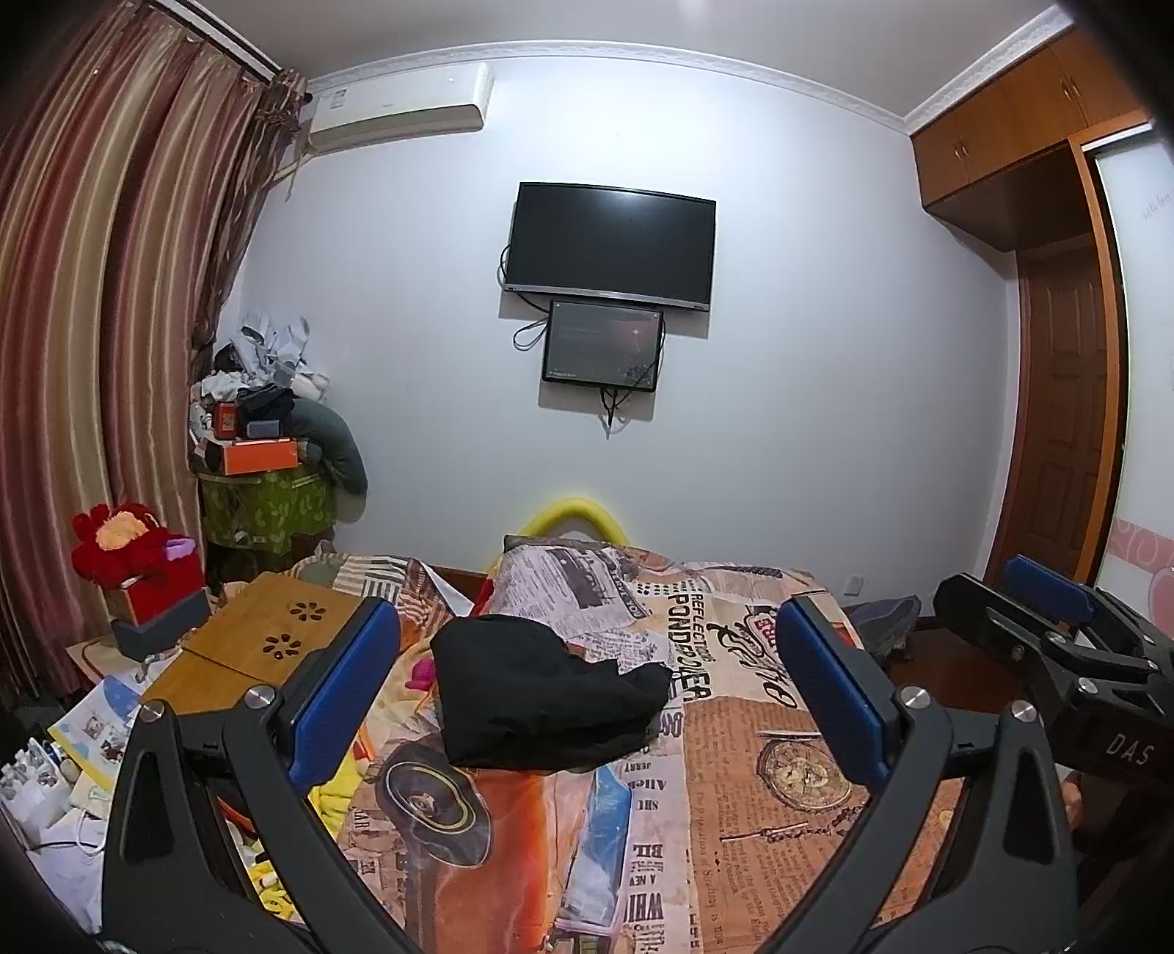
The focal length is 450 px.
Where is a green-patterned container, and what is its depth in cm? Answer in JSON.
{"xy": [268, 507], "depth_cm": 122.8}
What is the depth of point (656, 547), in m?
1.70
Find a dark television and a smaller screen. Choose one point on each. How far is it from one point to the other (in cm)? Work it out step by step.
Dark television: at (610, 246), depth ≈ 143.5 cm
Smaller screen: at (602, 346), depth ≈ 149.4 cm
Difference across the image ≈ 35.9 cm
Depth difference = 149.4 − 143.5 = 5.9 cm
Total distance = √(difference across the image² + depth difference²) = √(35.9² + 5.9²) = 36.4 cm
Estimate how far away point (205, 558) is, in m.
1.22
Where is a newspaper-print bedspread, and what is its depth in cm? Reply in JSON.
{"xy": [742, 793], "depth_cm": 37.9}
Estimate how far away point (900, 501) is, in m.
1.64
